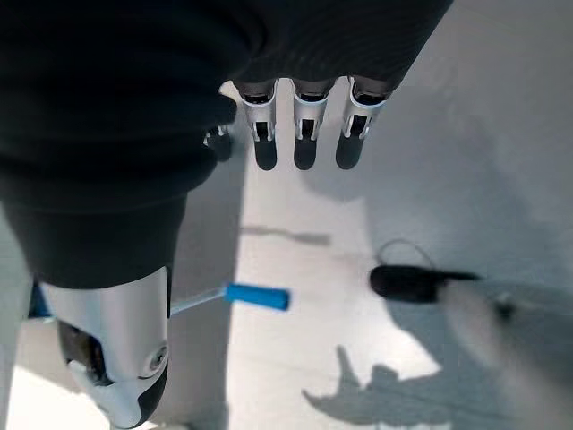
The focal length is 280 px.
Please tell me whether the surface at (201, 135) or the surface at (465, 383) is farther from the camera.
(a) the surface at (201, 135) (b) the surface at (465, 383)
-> b
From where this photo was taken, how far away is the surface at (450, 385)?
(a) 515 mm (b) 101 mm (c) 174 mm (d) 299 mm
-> a
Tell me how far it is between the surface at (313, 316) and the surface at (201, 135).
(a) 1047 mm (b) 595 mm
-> b
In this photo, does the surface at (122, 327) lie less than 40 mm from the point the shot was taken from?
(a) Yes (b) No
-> b
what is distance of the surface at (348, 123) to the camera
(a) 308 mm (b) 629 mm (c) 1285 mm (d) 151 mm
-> d
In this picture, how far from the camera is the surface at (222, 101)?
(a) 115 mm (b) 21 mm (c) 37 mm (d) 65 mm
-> d
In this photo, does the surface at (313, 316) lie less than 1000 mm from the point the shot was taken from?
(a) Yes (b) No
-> a
